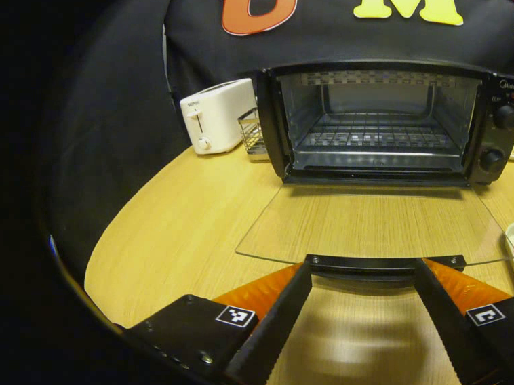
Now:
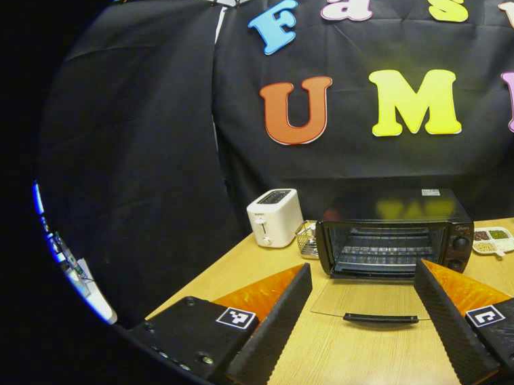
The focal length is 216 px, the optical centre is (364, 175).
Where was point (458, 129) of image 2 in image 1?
[459, 21]
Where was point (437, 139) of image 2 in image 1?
[433, 30]
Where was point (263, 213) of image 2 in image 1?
[198, 101]
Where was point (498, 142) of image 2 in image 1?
[504, 45]
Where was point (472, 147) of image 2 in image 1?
[475, 42]
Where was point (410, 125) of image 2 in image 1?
[401, 9]
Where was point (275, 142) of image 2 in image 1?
[230, 34]
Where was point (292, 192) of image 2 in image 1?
[244, 80]
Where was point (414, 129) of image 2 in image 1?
[406, 14]
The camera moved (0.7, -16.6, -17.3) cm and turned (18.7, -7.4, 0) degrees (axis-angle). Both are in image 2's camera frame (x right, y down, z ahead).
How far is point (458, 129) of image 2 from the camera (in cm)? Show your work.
Same point in image 1: (459, 21)
Lens distortion: too large to triangulate
Depth by eye ≈ 72.5 cm
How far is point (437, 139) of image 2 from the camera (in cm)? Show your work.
Same point in image 1: (433, 30)
Lens distortion: too large to triangulate
Depth by eye ≈ 73.6 cm
